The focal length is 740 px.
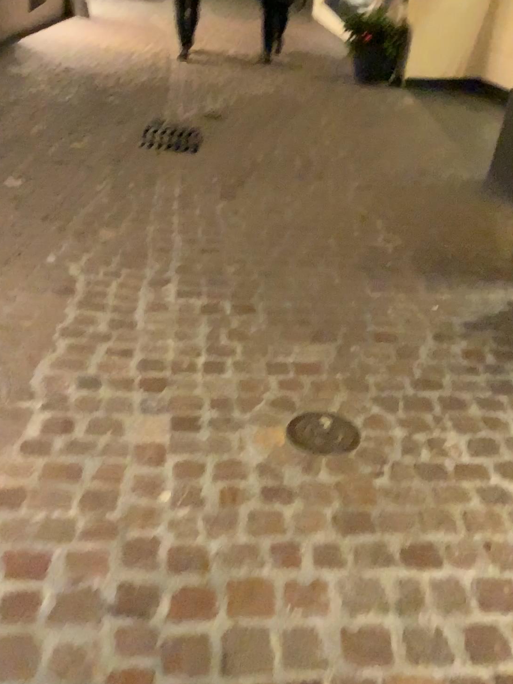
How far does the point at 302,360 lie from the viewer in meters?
2.39

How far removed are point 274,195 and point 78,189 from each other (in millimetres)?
985

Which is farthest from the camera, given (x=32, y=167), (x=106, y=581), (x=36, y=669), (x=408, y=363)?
(x=32, y=167)

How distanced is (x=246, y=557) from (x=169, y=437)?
48cm

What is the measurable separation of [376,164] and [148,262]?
2.06 meters

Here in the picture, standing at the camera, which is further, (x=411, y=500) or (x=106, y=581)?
(x=411, y=500)

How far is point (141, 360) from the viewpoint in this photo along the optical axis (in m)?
2.32

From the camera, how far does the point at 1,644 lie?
1373 millimetres

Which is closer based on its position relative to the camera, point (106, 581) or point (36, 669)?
point (36, 669)

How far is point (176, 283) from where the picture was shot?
9.23ft

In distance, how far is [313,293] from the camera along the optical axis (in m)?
2.81

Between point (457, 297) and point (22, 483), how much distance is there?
5.97 feet

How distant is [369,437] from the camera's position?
2.05m

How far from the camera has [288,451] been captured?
1966 millimetres

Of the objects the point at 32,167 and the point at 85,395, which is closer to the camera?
the point at 85,395

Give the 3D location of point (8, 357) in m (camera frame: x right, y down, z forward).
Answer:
(-0.75, 0.05, 2.25)

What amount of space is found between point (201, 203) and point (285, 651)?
260 cm

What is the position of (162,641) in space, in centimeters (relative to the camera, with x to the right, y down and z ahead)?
(-18, 57, 142)

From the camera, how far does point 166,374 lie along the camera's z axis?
7.42 ft

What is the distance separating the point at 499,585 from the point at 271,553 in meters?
0.49

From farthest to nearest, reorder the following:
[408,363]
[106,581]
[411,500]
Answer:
[408,363] > [411,500] > [106,581]

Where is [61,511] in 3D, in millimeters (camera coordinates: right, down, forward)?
(-447, 387, 1696)

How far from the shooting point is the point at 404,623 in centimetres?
148
